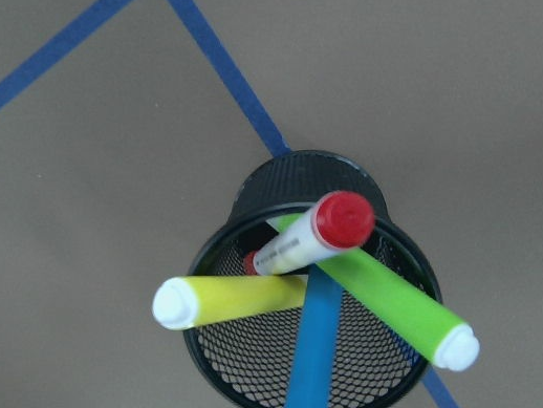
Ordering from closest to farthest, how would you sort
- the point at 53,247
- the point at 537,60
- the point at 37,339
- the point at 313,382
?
the point at 313,382
the point at 537,60
the point at 53,247
the point at 37,339

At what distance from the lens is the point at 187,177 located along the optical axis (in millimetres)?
254

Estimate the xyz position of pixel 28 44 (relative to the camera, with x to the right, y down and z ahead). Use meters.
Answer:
(-0.121, -0.079, 0.238)

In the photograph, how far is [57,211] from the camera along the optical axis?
26.5 cm

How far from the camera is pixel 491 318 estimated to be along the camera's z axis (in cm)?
26.7

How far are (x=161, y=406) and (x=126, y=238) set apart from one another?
0.114 m

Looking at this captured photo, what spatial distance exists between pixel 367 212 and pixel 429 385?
20.2 centimetres

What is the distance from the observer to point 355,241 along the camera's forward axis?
12.3 cm

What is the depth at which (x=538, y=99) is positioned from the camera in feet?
0.757

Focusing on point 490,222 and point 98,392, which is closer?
point 490,222

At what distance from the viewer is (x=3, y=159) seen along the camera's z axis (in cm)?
25.7

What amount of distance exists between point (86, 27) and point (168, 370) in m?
0.198

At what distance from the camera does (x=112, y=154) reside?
0.252 metres

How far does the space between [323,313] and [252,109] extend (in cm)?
10.8

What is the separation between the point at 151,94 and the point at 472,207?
17.1 cm

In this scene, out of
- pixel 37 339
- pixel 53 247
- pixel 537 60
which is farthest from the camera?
pixel 37 339

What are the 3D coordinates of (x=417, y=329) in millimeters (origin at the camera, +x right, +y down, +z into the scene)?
(45, 39, 149)

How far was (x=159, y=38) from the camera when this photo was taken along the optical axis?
0.233 m

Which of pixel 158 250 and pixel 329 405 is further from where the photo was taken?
pixel 158 250

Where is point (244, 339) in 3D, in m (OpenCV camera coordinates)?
(-0.012, 0.059, 0.210)

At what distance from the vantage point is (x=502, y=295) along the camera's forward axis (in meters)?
0.262

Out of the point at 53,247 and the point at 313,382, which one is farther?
the point at 53,247

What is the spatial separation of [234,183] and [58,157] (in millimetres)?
95
